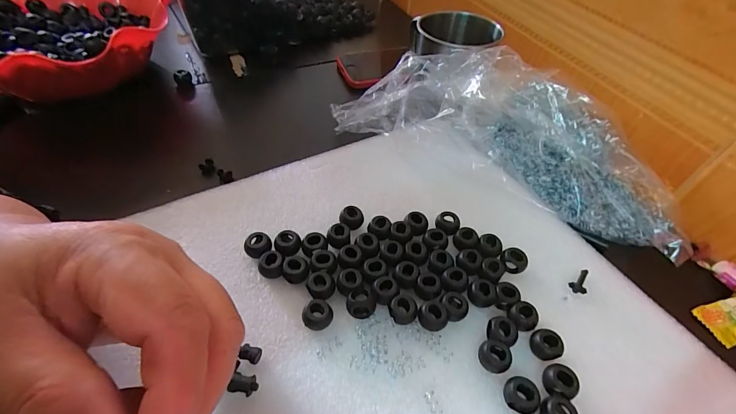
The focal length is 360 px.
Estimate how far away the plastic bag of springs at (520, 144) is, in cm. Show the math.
Endpoints: (330, 106), (691, 253)
Actual span ≈ 32.7 cm
Span in pixels = √((691 − 330)² + (253 − 106)²) = 390 px
Distance from the camera = focal length × actual span / span in pixels = 360 × 32.7 / 390 = 30.2 cm
